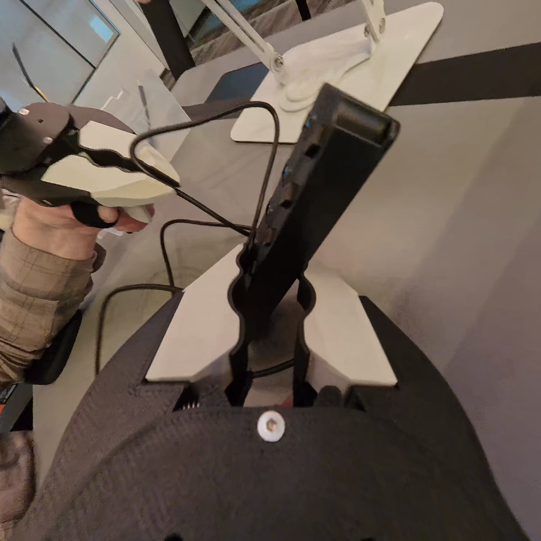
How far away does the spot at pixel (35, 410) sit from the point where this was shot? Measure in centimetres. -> roughly 36.6 centimetres
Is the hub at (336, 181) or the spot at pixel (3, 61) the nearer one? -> the hub at (336, 181)
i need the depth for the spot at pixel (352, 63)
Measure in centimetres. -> roughly 24.6 centimetres
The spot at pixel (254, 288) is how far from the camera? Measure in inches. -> roughly 4.9 inches
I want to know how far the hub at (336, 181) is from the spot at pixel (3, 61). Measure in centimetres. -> roughly 551.3 centimetres
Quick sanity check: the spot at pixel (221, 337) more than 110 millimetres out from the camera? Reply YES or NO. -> NO
